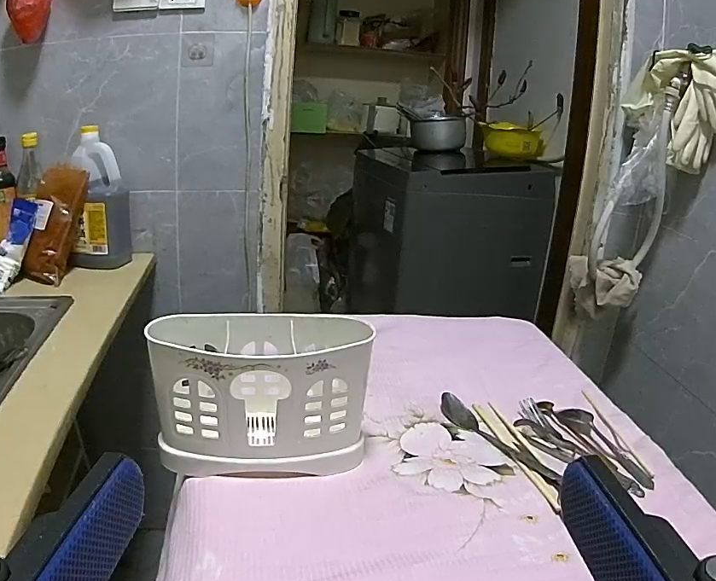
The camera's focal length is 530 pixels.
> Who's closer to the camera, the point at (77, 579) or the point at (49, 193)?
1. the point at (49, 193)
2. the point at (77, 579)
2. the point at (77, 579)
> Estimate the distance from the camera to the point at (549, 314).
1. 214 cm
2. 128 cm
2. 128 cm
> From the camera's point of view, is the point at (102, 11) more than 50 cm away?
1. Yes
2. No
1. Yes
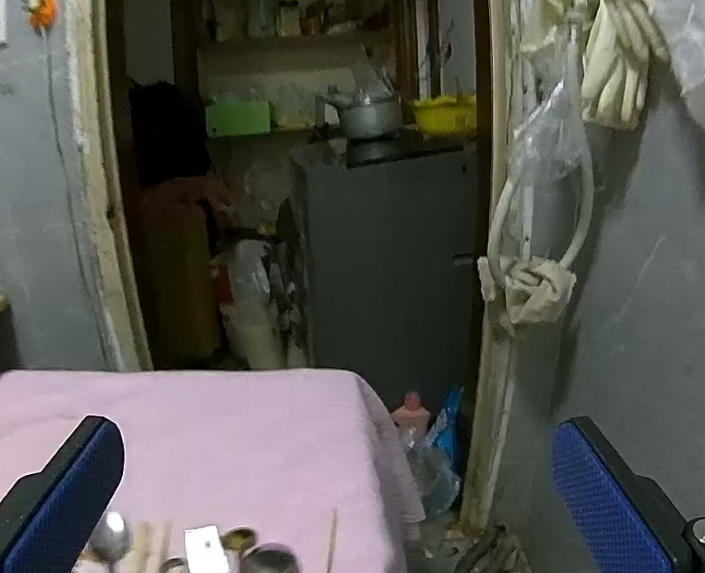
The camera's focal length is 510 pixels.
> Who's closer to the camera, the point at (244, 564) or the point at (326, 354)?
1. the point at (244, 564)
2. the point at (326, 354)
1. the point at (244, 564)
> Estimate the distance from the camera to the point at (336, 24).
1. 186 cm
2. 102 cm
1. 186 cm
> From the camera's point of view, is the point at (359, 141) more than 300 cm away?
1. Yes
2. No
2. No
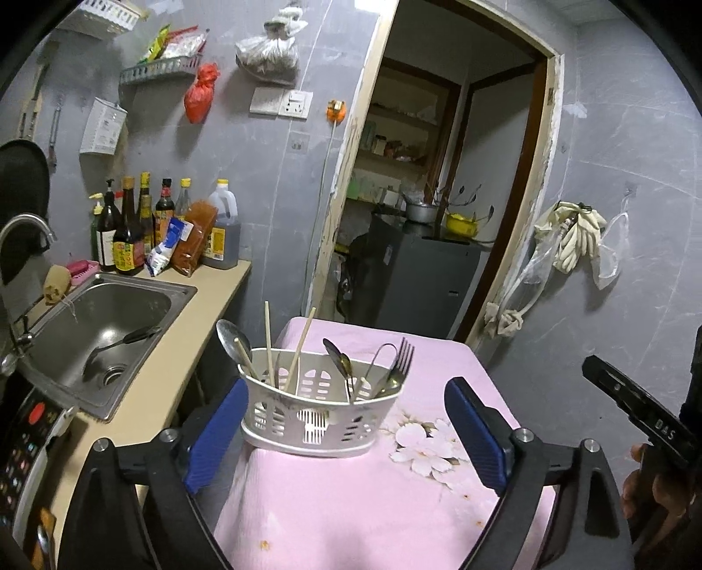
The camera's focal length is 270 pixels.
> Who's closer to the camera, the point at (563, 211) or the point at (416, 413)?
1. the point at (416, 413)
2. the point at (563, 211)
1. the point at (416, 413)
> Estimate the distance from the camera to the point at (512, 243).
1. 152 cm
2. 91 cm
2. 91 cm
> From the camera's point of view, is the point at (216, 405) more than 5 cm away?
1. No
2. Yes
2. Yes
